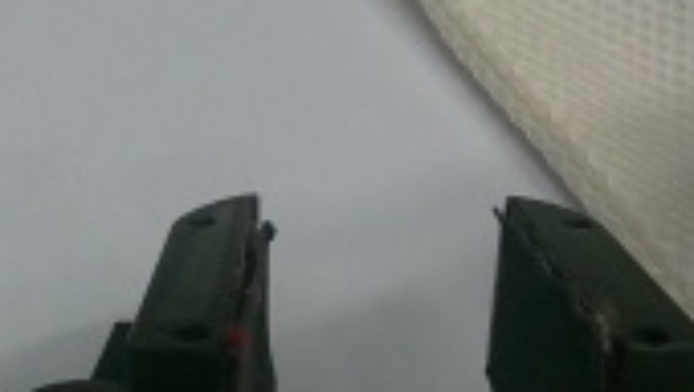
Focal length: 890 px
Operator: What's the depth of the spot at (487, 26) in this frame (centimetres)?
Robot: 19.8 cm
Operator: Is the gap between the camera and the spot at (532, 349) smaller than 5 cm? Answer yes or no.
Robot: no
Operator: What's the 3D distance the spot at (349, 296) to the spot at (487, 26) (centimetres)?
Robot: 7.6 cm
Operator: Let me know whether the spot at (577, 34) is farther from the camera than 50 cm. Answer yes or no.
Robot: no
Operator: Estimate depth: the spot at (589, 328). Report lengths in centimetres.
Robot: 8.0 cm
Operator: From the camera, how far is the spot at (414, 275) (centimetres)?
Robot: 16.1 cm
